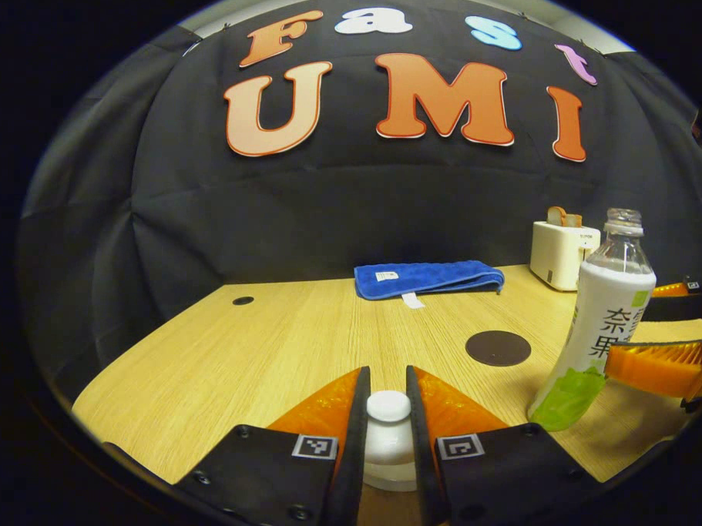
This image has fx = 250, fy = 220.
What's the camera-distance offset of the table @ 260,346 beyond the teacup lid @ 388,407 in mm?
About 284 millimetres.
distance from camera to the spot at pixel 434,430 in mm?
About 74 millimetres.
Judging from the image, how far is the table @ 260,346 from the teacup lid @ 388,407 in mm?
About 344 millimetres.
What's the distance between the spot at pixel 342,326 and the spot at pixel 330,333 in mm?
About 34 millimetres.
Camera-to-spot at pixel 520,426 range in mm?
About 56 millimetres.
